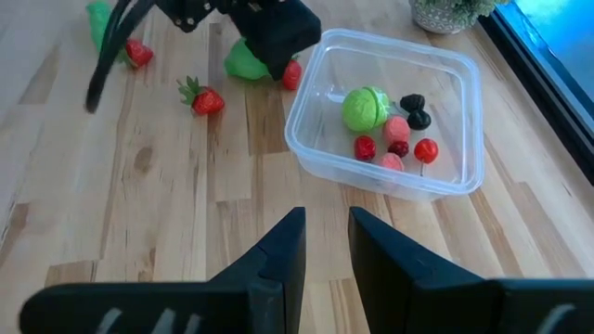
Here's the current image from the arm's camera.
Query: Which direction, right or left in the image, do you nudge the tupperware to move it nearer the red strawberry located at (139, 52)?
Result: left
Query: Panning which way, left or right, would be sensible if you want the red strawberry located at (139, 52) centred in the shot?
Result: left
